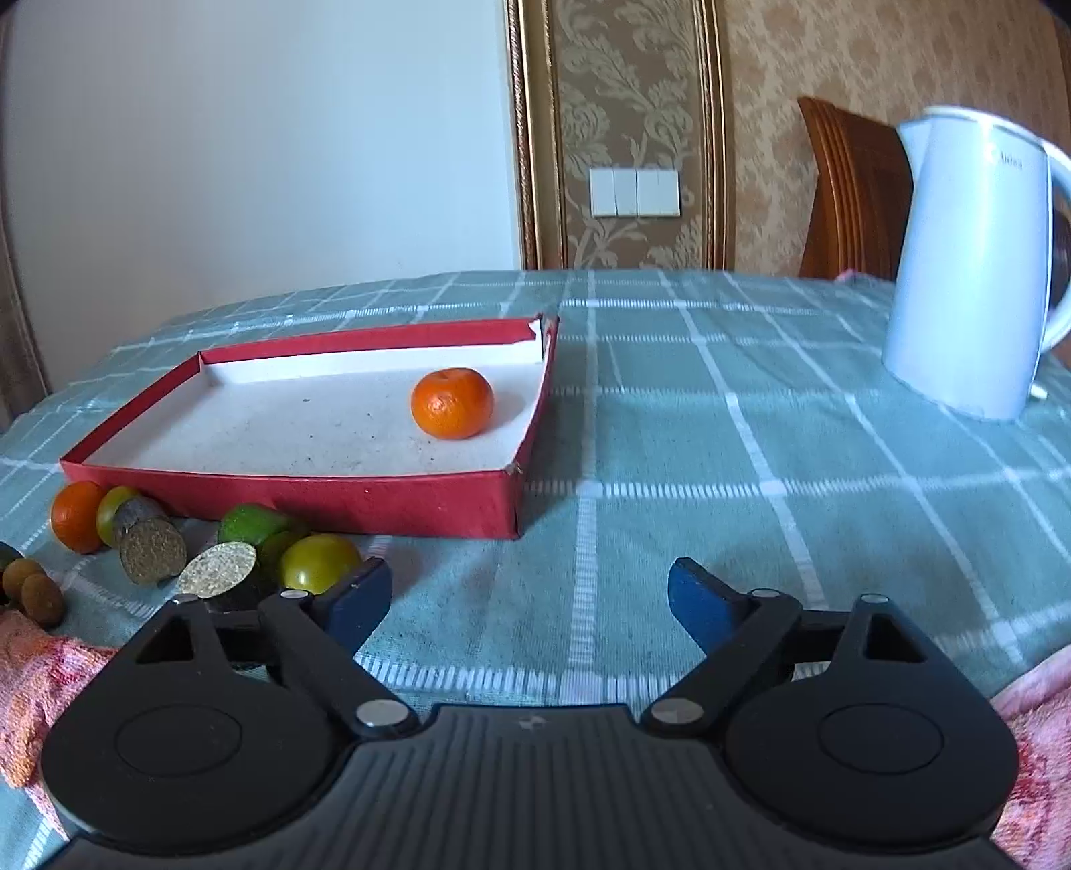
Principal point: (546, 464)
Prompt: How is the white kettle positioned relative to the camera? Give its x, y, z in cm, where the axes are x forward, y right, z up.
Response: 27.1, 30.2, 6.5

